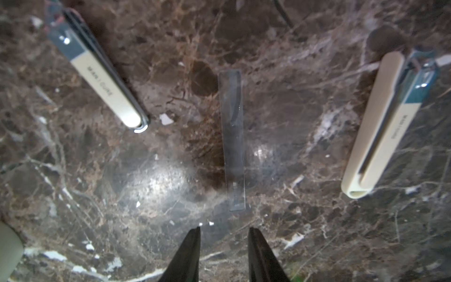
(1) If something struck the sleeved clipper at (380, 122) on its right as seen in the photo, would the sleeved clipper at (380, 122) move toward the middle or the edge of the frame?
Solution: the middle
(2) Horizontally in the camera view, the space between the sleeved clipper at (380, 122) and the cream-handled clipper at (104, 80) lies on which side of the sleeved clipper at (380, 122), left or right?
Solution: left
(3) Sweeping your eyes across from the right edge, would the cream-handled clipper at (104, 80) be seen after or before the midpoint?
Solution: after
